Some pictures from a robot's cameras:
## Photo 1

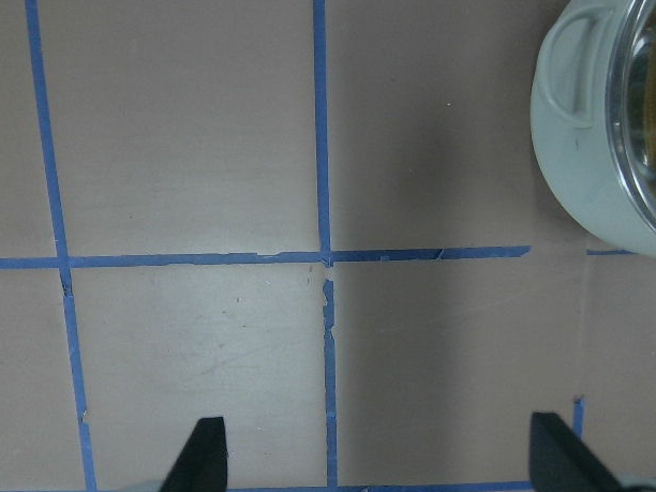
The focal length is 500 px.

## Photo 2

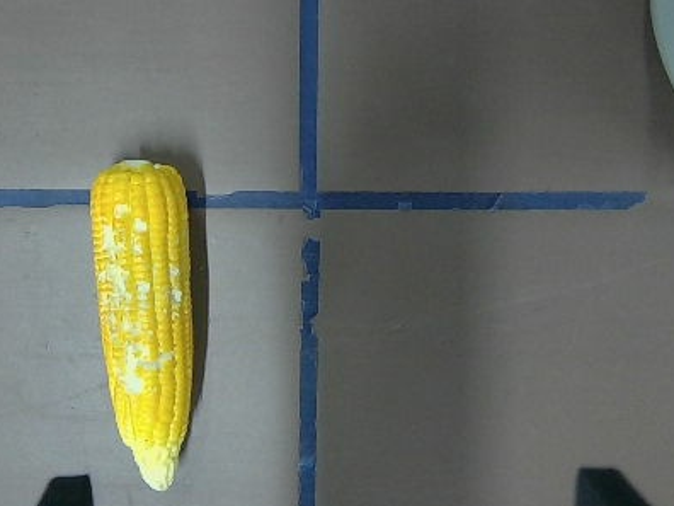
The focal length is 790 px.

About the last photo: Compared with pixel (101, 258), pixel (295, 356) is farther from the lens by 0.06 m.
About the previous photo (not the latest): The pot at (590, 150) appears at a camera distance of 0.33 m.
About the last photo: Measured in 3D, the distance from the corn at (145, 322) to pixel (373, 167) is 0.15 m.
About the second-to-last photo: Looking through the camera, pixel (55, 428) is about 0.48 m away.
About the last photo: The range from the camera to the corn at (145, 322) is 0.40 m.
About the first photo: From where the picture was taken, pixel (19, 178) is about 0.44 m away.
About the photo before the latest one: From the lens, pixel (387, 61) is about 0.42 m away.
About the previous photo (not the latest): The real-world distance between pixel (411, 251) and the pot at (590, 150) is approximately 0.17 m.
